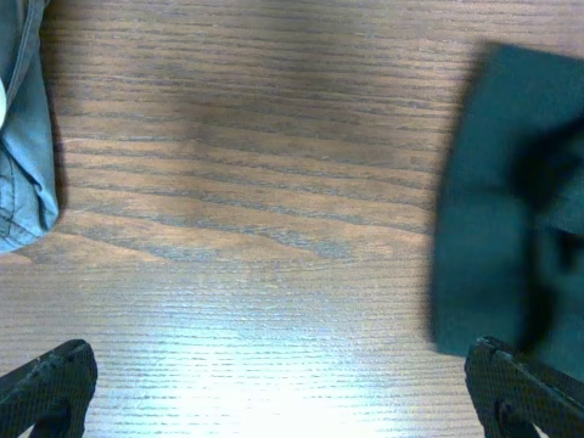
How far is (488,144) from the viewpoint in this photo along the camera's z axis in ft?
0.807

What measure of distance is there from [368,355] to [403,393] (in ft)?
0.101

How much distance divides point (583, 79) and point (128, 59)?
0.282 m

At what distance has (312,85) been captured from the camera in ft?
0.785

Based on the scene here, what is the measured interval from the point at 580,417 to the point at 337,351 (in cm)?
17.6

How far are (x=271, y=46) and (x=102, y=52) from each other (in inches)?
3.92

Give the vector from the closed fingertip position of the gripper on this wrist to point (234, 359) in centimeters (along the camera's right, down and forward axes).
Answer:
(-3.0, 4.7, 13.1)

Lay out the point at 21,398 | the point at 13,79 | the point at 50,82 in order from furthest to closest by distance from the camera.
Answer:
1. the point at 50,82
2. the point at 13,79
3. the point at 21,398

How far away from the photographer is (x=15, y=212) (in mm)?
199

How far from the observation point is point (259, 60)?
0.237 m

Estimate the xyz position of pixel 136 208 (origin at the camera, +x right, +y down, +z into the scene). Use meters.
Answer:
(-0.089, -0.006, 0.225)

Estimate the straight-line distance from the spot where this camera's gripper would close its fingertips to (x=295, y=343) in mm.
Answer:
140

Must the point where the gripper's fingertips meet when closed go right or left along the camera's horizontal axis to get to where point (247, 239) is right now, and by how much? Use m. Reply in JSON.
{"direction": "left", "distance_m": 0.023}

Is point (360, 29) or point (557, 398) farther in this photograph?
point (360, 29)

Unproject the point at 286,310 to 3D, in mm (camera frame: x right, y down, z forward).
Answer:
(-3, 53, 230)

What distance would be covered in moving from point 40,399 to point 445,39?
271mm

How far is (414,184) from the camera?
24.2cm

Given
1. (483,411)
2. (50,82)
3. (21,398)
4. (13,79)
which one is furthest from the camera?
(50,82)

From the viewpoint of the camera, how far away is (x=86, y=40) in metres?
0.227

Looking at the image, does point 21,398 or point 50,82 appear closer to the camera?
point 21,398

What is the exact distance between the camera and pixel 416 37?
0.248 meters

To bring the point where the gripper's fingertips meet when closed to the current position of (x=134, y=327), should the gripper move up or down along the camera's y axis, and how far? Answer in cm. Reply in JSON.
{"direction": "down", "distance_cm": 2.8}

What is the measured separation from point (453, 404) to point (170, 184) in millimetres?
212

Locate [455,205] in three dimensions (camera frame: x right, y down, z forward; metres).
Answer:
(0.099, -0.009, 0.243)

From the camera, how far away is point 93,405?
217 mm

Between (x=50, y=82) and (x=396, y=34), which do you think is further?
(x=396, y=34)

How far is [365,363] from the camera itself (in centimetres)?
23.3
